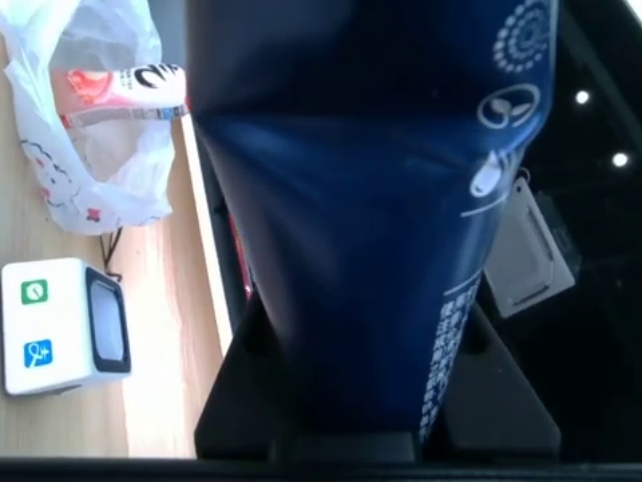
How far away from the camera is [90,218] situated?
1.704ft

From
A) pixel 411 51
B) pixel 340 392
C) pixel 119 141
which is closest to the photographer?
pixel 411 51

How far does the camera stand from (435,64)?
0.142ft

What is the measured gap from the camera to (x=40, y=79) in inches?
13.88

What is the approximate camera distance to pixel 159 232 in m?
0.812

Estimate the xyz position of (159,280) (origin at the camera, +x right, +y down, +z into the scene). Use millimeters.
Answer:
(-286, 70, 775)

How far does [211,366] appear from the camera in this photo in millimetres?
722

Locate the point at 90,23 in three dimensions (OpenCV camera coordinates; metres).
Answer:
(-0.264, -0.250, 0.496)

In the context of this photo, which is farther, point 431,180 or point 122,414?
point 122,414

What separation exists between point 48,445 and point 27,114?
0.941 feet

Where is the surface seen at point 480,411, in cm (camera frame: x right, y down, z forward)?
(2.6, 2.7, 7.0)

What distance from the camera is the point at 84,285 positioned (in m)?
0.347

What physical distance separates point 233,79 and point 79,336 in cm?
34.2

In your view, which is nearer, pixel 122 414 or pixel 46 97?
pixel 46 97

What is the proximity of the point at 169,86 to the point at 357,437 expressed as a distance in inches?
21.37

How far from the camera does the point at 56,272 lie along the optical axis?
0.338m

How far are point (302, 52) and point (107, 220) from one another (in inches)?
21.89

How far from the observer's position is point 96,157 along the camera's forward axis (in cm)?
62.7

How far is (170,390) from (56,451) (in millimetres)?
315

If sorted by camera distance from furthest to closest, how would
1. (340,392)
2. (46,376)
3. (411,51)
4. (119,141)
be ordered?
(119,141), (46,376), (340,392), (411,51)

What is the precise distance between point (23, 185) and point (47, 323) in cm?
17.1

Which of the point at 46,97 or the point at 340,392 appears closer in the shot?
the point at 340,392

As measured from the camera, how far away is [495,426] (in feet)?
0.221
